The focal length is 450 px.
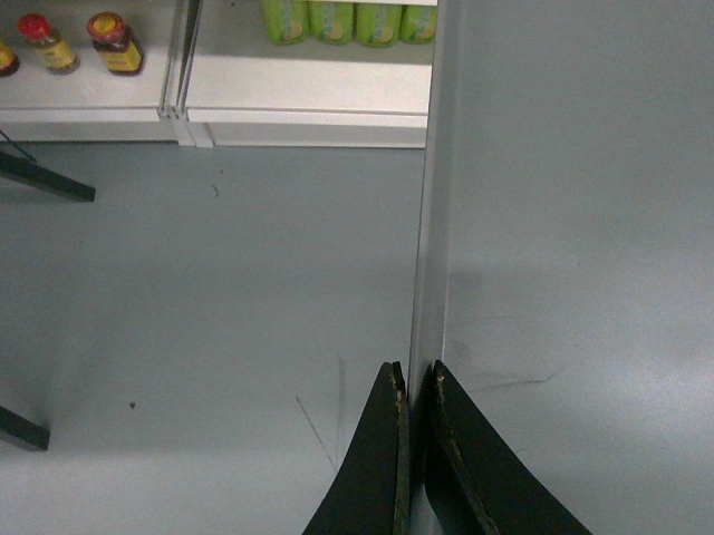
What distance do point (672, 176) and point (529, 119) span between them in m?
0.043

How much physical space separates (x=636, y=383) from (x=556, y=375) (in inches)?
0.92

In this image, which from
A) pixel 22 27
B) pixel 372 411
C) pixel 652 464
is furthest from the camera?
pixel 22 27

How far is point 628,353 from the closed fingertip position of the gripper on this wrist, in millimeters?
57

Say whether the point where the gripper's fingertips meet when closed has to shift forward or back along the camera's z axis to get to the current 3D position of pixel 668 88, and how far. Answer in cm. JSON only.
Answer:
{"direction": "forward", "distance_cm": 2.5}

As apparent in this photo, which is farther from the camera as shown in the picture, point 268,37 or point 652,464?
point 268,37

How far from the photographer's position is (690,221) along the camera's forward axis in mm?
122

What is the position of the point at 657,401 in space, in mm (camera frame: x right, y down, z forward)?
(71, 31, 110)

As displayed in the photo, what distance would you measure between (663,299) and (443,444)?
0.076 metres

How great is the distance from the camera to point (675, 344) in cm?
11.4

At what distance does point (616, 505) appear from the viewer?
0.103 m

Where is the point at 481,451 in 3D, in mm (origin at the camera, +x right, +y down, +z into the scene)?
(18, 27, 70)

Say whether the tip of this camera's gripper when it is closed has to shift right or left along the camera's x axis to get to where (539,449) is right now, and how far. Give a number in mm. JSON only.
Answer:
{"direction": "right", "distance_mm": 29}

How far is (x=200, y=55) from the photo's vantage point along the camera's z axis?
0.972m

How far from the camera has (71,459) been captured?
843 mm

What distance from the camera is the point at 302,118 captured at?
3.087 feet

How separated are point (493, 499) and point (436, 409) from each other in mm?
20

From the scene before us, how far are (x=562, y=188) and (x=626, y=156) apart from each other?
0.023m

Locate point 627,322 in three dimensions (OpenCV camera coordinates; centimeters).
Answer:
(6.5, 1.1, 11.2)

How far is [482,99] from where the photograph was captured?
0.125 meters

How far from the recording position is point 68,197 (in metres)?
0.983

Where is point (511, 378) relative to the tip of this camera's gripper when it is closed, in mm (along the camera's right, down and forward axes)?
(24, 0, 2)

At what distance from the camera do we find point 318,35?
977mm

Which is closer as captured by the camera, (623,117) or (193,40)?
(623,117)

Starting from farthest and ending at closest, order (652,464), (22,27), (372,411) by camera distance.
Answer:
(22,27), (652,464), (372,411)

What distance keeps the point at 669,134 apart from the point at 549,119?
3.7cm
